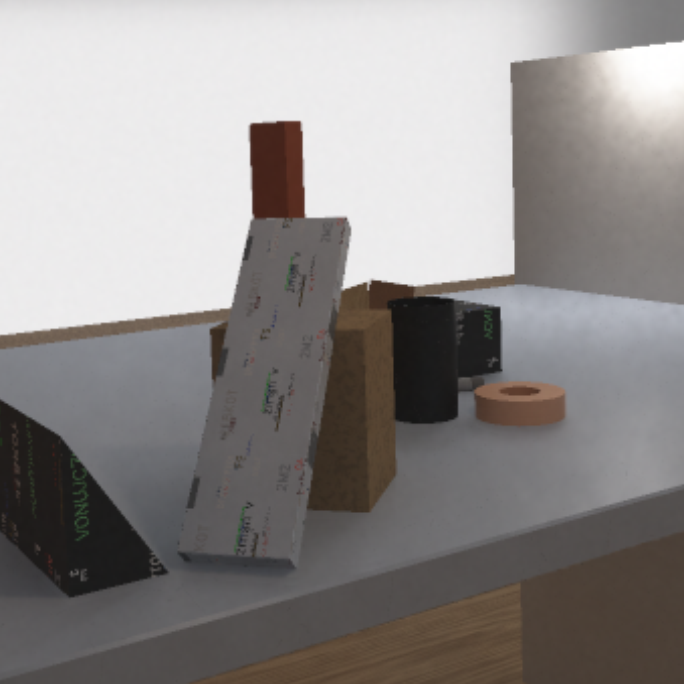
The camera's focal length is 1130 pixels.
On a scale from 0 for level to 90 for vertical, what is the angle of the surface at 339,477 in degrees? 90
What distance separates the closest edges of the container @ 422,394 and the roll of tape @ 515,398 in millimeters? 13
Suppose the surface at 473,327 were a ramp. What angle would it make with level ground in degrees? 90
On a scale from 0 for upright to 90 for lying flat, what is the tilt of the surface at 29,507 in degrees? 0
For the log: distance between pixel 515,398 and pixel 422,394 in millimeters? 70
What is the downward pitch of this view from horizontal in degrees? 10
